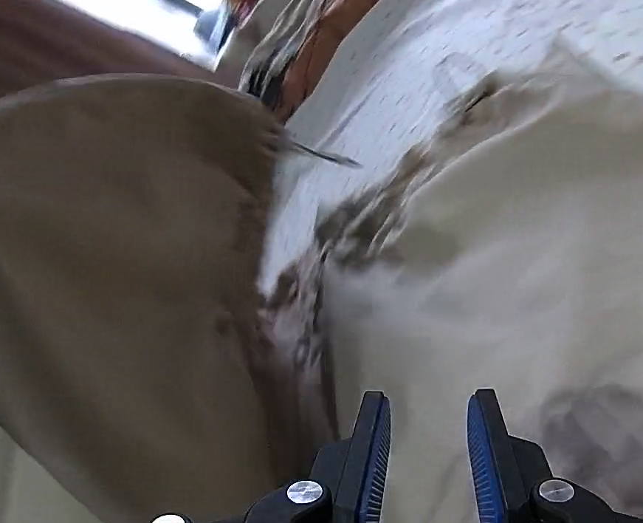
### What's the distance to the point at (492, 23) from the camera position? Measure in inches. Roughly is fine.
I'd say 15 in.

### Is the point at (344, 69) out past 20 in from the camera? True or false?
true

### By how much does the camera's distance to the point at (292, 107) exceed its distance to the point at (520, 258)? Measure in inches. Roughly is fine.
The point at (292, 107) is 24 in farther back.

